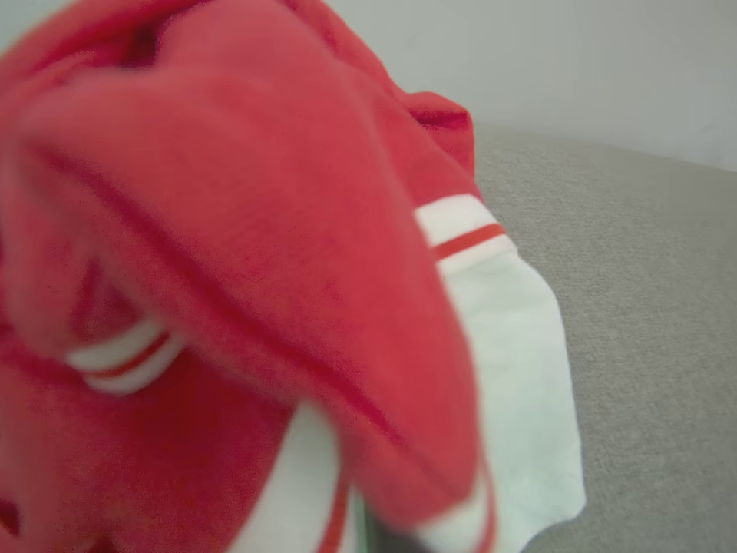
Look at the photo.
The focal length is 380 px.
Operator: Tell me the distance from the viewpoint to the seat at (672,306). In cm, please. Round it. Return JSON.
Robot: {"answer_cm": 20}
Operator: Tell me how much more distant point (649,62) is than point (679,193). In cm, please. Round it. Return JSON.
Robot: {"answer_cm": 12}
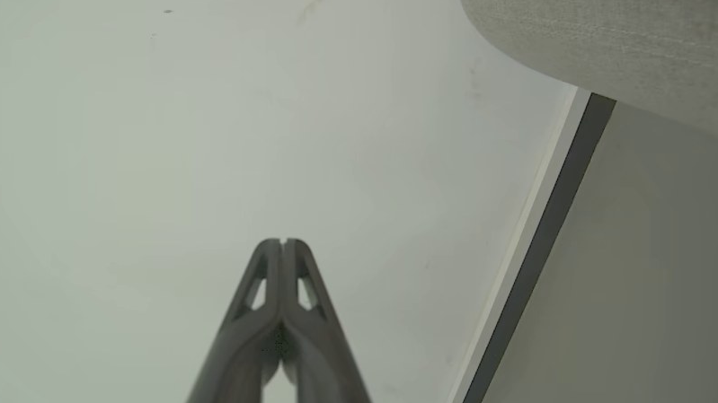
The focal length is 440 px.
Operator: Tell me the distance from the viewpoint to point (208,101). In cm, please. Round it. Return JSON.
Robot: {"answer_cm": 53}
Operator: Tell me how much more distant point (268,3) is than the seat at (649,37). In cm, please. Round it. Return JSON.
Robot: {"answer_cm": 28}
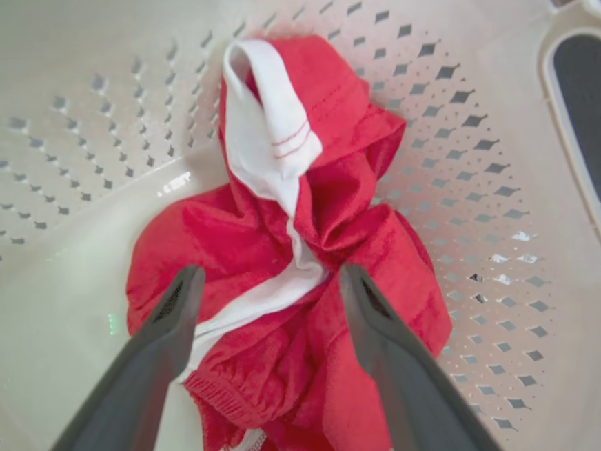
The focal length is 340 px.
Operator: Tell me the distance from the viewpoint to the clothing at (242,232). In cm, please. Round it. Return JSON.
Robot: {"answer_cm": 17}
